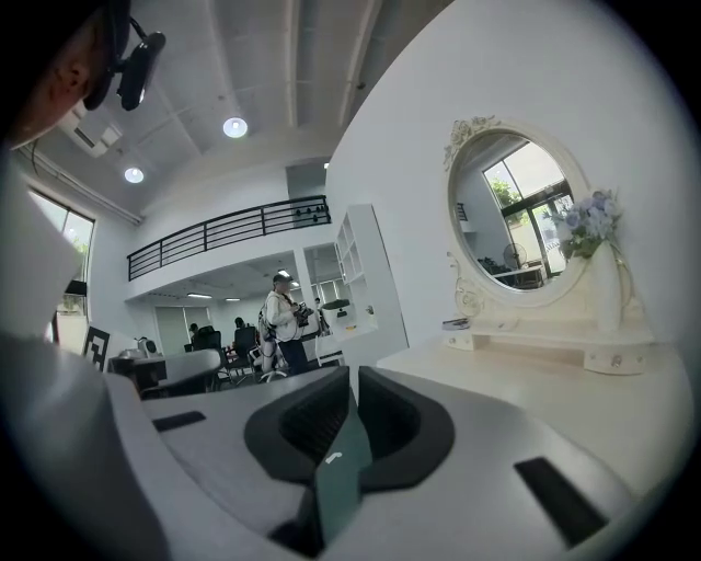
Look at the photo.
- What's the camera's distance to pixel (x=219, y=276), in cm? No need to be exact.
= 353
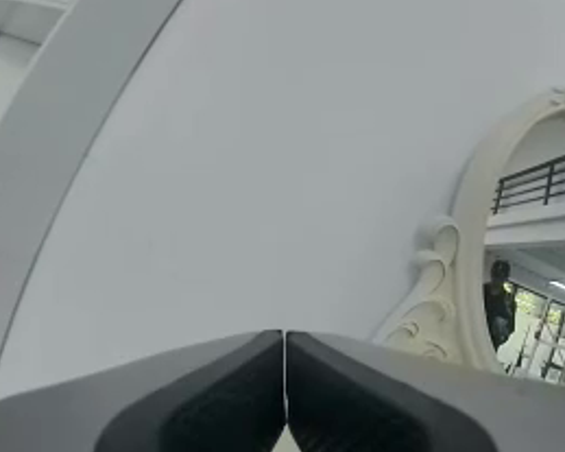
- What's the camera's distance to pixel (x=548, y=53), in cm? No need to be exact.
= 61
